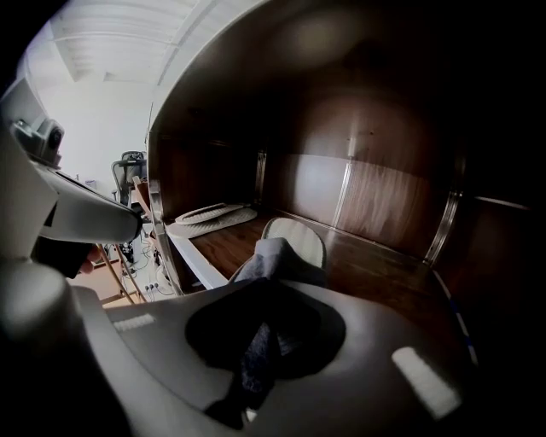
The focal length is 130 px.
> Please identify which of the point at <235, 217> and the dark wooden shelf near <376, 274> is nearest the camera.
dark wooden shelf near <376, 274>
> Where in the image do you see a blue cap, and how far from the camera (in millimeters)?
Not found.
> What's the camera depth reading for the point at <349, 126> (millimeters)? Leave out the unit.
323
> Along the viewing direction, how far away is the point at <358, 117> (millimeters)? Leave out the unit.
297
